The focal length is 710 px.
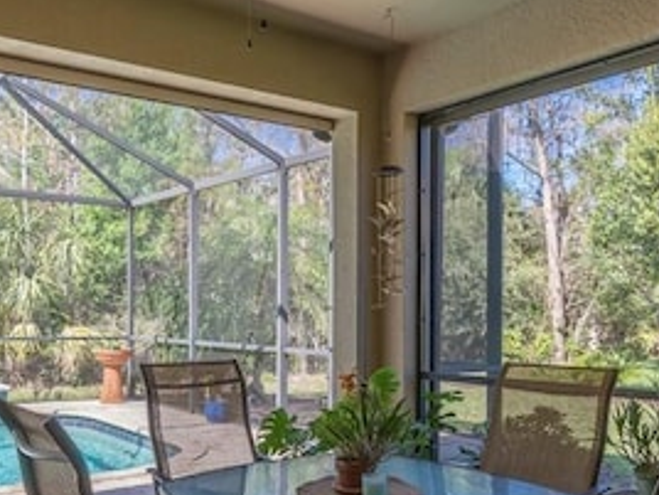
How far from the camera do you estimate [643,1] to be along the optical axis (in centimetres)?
356

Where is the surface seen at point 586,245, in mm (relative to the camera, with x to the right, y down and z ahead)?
(1384, 6, 4079)

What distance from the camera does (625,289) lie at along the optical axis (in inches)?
154

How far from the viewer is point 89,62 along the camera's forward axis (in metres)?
3.55

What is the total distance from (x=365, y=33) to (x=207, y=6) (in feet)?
3.38

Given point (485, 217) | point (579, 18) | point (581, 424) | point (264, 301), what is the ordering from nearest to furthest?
1. point (581, 424)
2. point (579, 18)
3. point (485, 217)
4. point (264, 301)

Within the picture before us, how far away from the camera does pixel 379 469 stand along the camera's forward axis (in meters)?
2.33

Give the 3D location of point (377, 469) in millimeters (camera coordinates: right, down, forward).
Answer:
(147, 718, 2257)

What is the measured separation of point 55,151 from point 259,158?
9.05 ft

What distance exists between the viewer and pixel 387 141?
4.82 meters

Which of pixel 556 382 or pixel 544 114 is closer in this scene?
pixel 556 382

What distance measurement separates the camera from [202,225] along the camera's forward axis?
718 centimetres

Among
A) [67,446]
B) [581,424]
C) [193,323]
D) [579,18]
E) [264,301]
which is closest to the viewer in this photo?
[67,446]

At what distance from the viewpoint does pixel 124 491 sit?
187 inches

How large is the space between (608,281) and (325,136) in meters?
2.04

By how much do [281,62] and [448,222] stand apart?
58.9 inches

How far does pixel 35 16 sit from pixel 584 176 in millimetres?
2962

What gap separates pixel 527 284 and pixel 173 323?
437 centimetres

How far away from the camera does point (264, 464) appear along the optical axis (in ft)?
8.83

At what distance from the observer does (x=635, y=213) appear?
3876 mm

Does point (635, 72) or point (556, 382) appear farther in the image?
point (635, 72)

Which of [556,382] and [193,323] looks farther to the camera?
[193,323]

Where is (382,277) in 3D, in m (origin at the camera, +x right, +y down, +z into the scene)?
(0.32, 0.21, 4.71)
